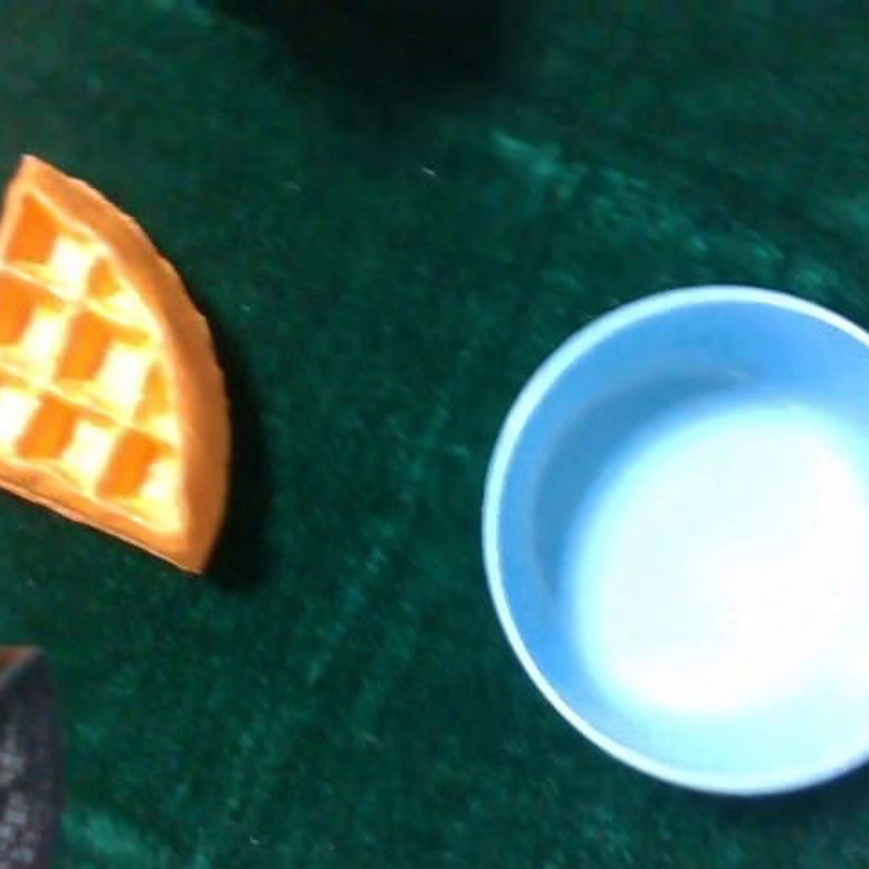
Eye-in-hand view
Prompt: Would the gripper still be short of the bowl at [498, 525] after advancing 6 centimetres in the direction it points?
Response: Yes

Prompt: Camera view: the bowl left or right of the gripper?
Response: right

